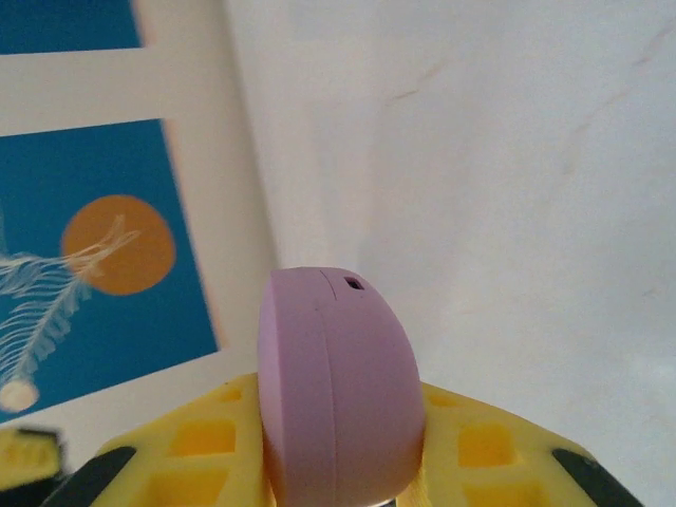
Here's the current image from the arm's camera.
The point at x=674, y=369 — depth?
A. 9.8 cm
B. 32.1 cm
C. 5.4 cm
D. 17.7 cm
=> D.
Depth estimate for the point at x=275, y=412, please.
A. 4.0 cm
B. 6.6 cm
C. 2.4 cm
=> B.
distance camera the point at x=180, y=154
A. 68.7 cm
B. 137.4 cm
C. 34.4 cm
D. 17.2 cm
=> A.
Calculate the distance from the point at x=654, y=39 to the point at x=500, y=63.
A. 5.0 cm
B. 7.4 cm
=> B.
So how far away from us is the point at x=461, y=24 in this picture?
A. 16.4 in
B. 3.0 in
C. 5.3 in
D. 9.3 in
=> D.
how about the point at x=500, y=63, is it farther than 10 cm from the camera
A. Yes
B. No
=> A.
